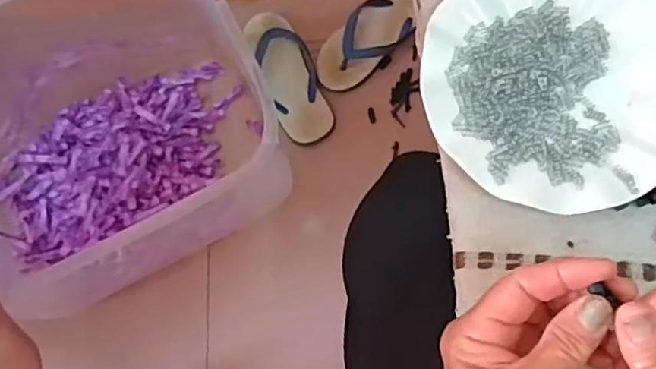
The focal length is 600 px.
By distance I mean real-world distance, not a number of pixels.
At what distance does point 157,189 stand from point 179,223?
61mm

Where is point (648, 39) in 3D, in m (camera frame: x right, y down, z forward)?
(0.225, -0.101, 0.386)

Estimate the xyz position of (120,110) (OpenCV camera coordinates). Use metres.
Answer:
(-0.302, -0.114, 0.969)

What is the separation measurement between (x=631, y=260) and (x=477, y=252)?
0.328 feet

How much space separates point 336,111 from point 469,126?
0.571 m

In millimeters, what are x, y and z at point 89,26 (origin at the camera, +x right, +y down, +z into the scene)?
(-383, -265, 1064)

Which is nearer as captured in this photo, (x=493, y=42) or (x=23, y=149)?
(x=493, y=42)

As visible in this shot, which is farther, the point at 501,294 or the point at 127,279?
the point at 127,279

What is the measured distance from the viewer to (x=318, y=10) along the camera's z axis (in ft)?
3.362

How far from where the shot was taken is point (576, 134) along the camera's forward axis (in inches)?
15.26

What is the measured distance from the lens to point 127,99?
97.7cm

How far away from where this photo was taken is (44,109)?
39.48 inches

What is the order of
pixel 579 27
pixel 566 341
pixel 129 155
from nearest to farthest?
pixel 566 341 < pixel 579 27 < pixel 129 155

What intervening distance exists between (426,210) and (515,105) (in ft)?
0.383

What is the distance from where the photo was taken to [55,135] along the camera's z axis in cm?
97.8

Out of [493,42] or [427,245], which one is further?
[427,245]

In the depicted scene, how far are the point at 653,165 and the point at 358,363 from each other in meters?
0.262

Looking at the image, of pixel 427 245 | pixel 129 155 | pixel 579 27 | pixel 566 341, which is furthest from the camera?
pixel 129 155

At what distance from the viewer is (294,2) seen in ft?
3.337

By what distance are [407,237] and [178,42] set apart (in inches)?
27.18

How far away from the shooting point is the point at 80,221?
0.929m

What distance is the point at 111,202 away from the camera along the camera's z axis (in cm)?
92.0

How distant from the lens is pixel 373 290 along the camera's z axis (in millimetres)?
476
